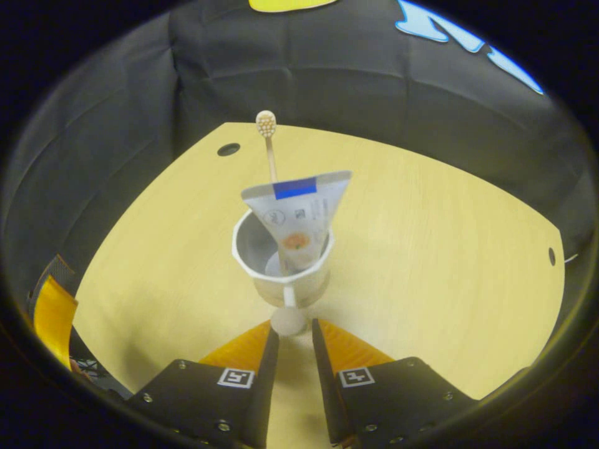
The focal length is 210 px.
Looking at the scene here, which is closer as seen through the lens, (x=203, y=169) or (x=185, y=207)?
(x=185, y=207)

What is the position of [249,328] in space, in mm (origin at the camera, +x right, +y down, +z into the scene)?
(-56, 132, 192)

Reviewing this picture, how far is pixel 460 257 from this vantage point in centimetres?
21.9

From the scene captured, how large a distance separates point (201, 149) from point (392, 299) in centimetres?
51.6

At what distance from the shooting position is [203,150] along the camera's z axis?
414 mm

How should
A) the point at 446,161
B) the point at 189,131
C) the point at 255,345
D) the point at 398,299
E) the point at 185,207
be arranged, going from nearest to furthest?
the point at 255,345 → the point at 398,299 → the point at 185,207 → the point at 446,161 → the point at 189,131

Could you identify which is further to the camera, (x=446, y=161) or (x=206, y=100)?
(x=206, y=100)

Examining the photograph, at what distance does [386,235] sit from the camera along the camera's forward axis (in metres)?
0.25

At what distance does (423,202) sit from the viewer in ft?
0.93

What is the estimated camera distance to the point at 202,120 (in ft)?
1.89

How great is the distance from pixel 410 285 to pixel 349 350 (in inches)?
6.28

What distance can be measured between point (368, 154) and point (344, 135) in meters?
0.09

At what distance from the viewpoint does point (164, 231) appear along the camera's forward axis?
28.0 centimetres

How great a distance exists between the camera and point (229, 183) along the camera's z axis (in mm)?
331

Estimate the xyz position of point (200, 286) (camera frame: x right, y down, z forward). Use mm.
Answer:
(-128, 90, 224)

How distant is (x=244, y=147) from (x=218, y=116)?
0.32m

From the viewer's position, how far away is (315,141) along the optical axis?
0.39 meters
